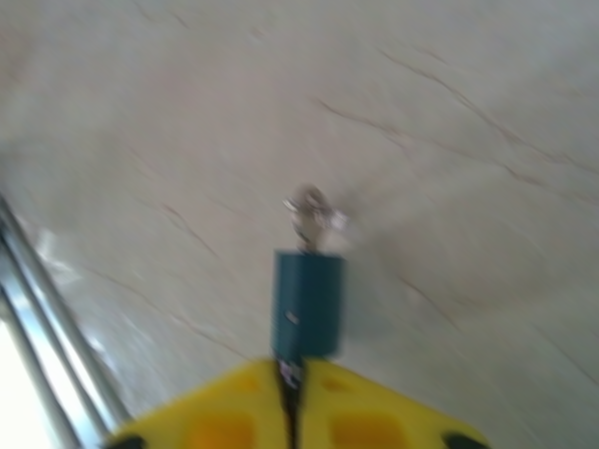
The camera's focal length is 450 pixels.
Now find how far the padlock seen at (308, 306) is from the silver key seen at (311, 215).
roughly 25 mm

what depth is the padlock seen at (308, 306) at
roughly 99 mm

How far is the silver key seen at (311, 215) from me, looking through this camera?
roughly 113 mm

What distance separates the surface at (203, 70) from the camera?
roughly 153 mm

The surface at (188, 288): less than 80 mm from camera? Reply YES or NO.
NO

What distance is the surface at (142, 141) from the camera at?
roughly 179 mm

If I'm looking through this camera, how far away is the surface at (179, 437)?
roughly 65 mm

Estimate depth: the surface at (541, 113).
roughly 91 mm

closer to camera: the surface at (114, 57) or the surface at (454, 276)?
the surface at (454, 276)

